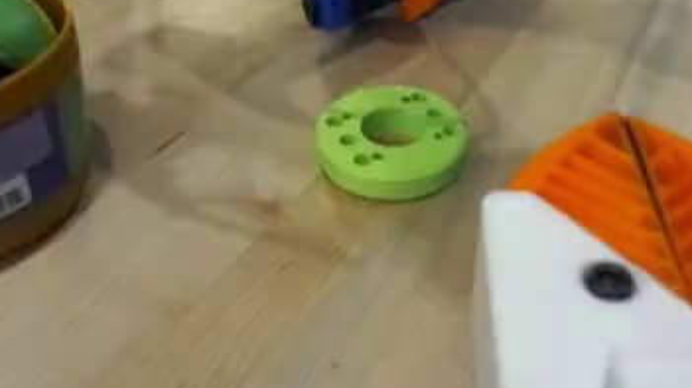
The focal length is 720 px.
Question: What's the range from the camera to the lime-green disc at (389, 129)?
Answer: 43.7 centimeters

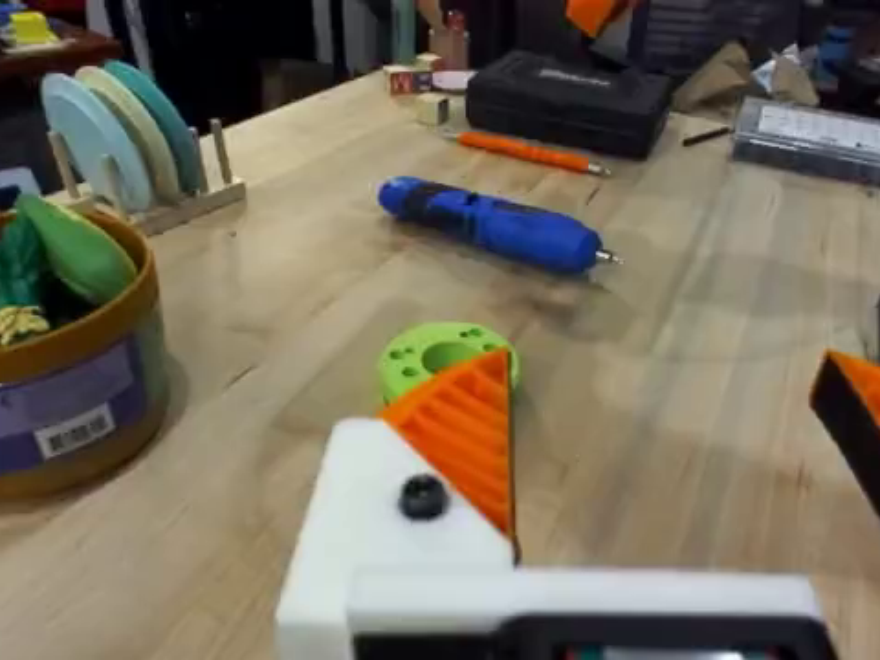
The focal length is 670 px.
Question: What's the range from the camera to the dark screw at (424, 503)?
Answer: 12.8 centimeters

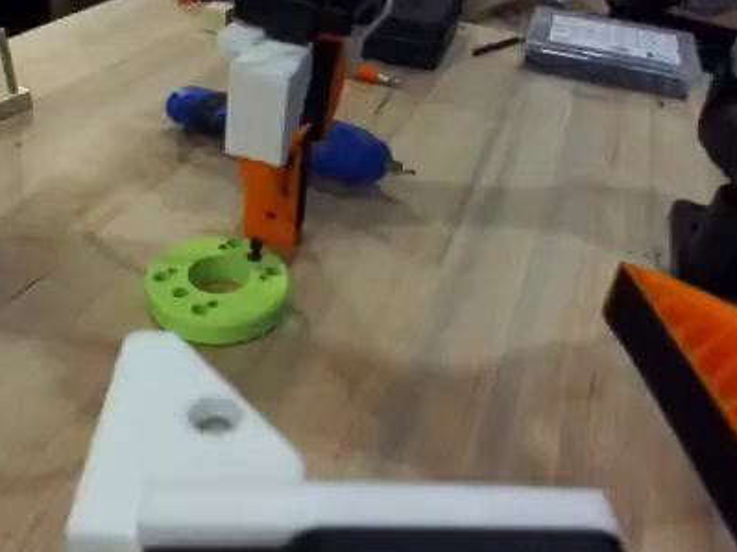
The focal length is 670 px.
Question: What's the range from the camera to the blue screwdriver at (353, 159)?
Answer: 52.7 centimeters

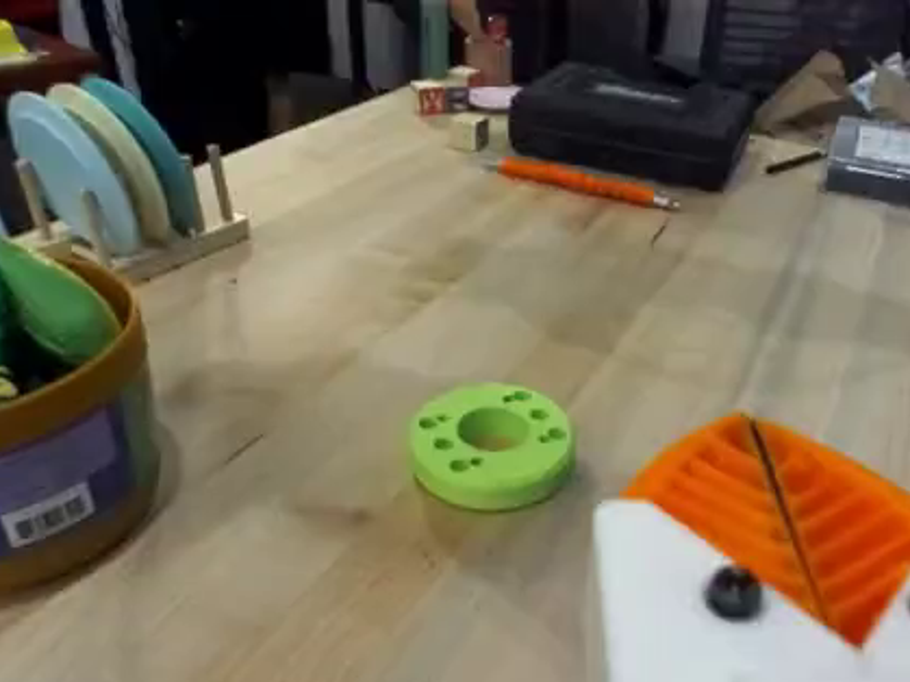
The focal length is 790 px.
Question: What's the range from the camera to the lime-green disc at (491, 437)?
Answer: 43.7 centimeters

